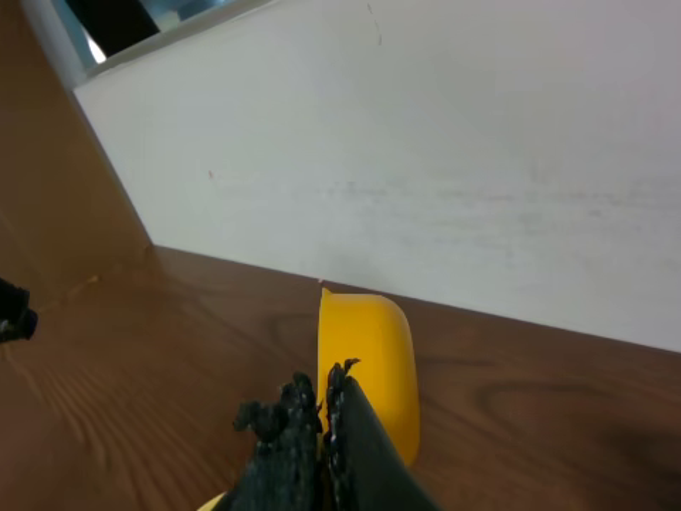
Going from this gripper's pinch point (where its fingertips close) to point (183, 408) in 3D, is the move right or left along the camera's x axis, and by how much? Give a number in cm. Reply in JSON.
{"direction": "left", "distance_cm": 17.0}

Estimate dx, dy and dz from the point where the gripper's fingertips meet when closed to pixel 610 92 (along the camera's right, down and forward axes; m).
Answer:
(0.196, -0.149, 0.240)

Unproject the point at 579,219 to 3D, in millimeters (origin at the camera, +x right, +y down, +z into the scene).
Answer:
(197, -30, 394)

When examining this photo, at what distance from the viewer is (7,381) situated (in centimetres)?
66.3

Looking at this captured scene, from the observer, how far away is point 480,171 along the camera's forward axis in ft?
1.393

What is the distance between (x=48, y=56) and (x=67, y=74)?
0.136ft

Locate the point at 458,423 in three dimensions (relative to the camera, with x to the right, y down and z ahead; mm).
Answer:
(100, 143, 398)

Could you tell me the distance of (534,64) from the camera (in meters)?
0.353

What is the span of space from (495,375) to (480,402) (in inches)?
1.40

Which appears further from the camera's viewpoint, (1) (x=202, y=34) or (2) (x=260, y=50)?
(1) (x=202, y=34)

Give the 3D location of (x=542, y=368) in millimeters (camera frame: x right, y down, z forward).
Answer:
(181, 101, 426)

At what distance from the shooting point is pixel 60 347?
710mm

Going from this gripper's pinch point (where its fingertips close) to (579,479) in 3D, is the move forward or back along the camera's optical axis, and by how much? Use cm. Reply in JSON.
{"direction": "forward", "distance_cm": 24.0}

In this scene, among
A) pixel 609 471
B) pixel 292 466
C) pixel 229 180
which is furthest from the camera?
pixel 229 180

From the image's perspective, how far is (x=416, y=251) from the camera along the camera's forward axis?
20.57 inches

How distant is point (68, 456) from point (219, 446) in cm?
19.0

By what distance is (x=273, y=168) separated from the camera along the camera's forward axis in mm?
602

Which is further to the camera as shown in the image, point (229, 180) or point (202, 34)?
point (229, 180)

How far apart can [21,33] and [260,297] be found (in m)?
0.650

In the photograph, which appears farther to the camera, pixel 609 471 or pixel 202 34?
pixel 202 34

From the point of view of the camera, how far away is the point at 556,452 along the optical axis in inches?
13.97

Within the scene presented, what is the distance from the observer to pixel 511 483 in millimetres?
343

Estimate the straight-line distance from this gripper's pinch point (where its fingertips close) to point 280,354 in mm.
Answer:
462

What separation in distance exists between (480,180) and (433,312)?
17.1 centimetres

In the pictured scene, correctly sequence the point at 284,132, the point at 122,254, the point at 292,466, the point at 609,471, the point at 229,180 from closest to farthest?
1. the point at 292,466
2. the point at 609,471
3. the point at 284,132
4. the point at 229,180
5. the point at 122,254

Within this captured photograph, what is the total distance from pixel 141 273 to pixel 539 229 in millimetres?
731

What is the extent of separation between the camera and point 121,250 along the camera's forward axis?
95.3cm
